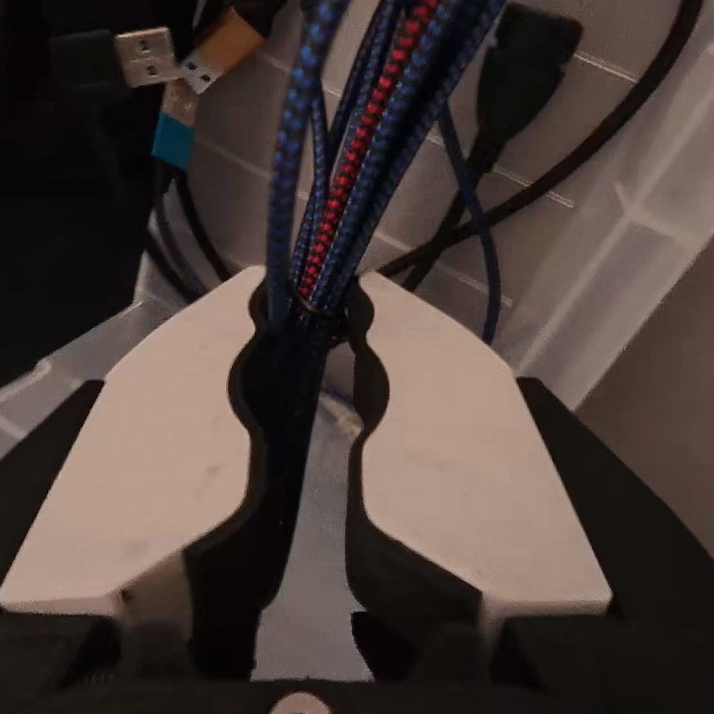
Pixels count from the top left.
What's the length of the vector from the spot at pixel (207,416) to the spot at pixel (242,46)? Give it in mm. 131 mm
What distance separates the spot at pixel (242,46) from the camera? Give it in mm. 168 mm
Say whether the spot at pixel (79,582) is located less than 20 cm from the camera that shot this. Yes
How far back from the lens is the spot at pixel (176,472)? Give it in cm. 7.8 cm
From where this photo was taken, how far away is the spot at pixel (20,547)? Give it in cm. 6.8 cm
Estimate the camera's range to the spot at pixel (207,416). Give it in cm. 8.7 cm
